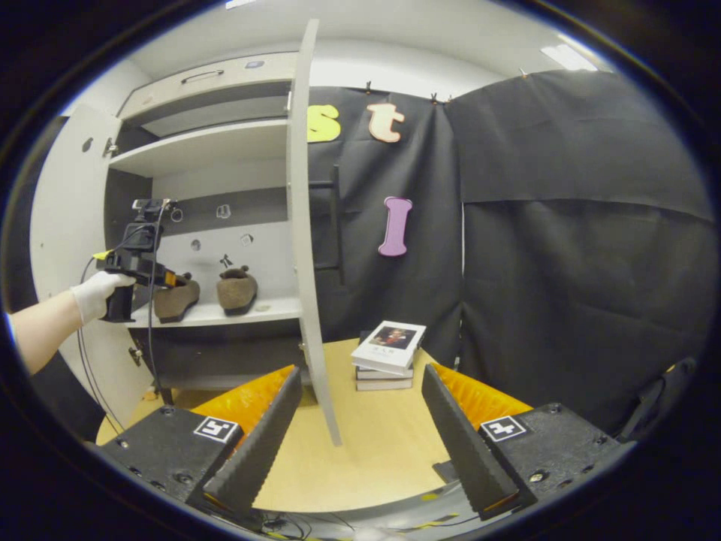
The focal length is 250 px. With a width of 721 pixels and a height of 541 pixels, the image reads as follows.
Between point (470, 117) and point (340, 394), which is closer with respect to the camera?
point (340, 394)

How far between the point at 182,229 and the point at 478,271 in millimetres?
1250

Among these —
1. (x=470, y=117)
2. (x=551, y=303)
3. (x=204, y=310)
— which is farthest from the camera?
(x=470, y=117)

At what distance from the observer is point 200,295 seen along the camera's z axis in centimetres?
58.9

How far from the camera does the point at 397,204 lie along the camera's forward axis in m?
1.048

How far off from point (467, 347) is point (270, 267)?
1130mm

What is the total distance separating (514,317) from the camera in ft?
2.896

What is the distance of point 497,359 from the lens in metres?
0.974

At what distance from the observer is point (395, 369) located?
0.626 metres

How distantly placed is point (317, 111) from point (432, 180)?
2.229 ft

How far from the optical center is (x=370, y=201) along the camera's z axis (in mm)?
1027

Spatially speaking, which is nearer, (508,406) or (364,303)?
(508,406)

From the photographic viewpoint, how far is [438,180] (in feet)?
3.491

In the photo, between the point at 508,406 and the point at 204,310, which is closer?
the point at 508,406

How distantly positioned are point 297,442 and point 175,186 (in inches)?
35.35

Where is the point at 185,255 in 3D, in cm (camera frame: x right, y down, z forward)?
(-55.8, -6.0, 61.3)

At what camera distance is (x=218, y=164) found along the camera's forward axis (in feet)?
1.937

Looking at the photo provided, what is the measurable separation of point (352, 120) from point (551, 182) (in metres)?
0.916

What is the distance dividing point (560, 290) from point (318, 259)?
98.5cm

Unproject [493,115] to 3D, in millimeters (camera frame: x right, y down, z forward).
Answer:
(597, -793, 726)

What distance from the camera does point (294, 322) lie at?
0.750 metres

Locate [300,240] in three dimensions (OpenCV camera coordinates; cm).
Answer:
(-5.6, -3.2, 21.8)

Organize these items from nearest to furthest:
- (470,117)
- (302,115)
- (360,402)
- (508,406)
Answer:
(508,406), (302,115), (360,402), (470,117)
